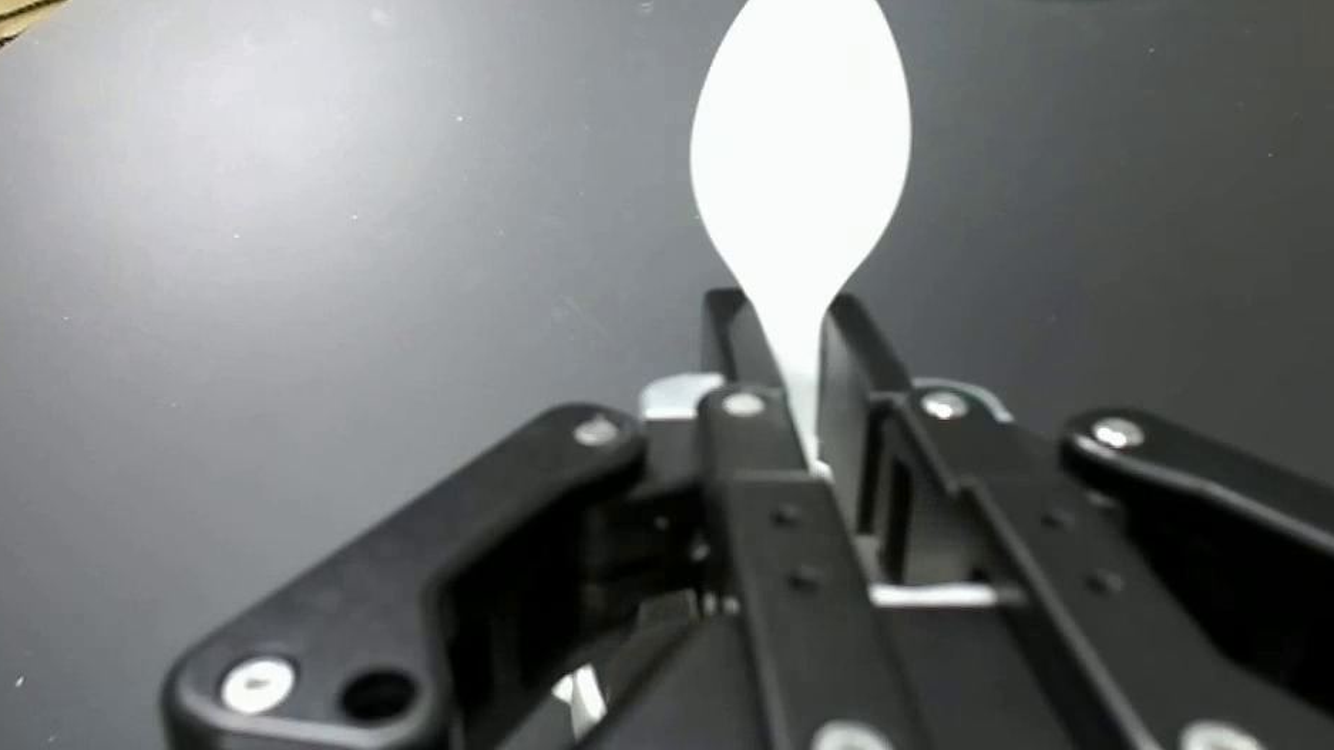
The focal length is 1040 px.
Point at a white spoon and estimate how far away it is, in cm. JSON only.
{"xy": [802, 125], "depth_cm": 16.3}
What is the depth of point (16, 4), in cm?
137.6
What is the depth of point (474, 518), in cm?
10.4
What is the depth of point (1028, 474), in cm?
10.8
